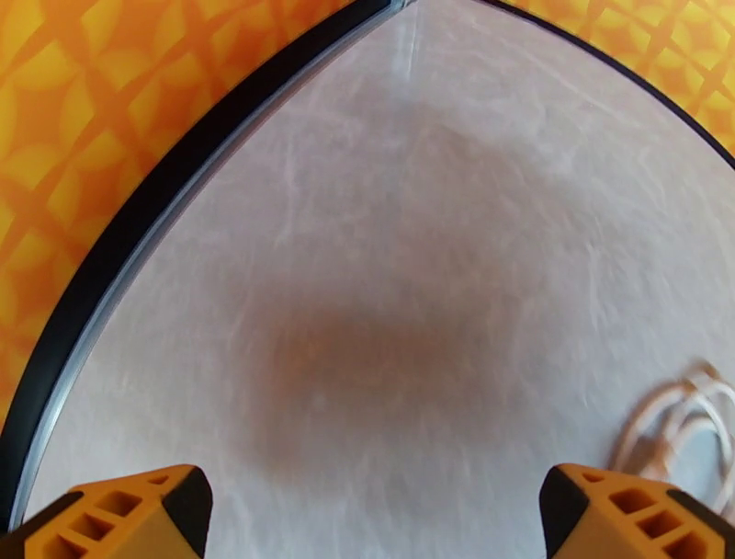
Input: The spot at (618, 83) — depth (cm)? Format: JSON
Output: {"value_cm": 26.8}
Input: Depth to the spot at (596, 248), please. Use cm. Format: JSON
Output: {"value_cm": 20.3}
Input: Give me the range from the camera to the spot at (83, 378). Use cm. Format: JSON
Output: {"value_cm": 16.9}
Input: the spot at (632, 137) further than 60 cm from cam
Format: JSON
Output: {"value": false}
